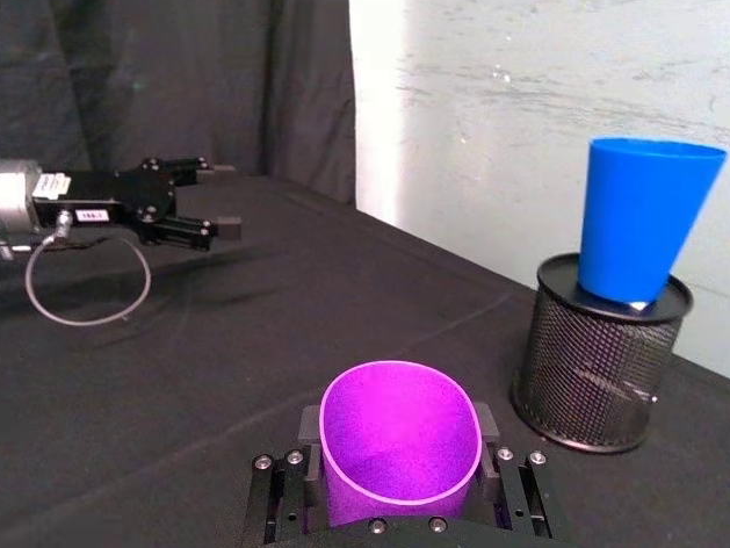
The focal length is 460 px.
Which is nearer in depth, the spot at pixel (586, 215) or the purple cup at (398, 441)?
the purple cup at (398, 441)
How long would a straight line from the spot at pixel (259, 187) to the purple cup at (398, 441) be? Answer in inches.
27.6 in
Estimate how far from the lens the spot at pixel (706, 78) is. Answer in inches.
20.8 in
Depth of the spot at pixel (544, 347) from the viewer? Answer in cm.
28.0 cm
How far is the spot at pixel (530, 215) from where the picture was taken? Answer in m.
0.779 m
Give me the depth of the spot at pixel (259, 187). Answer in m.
0.807 m
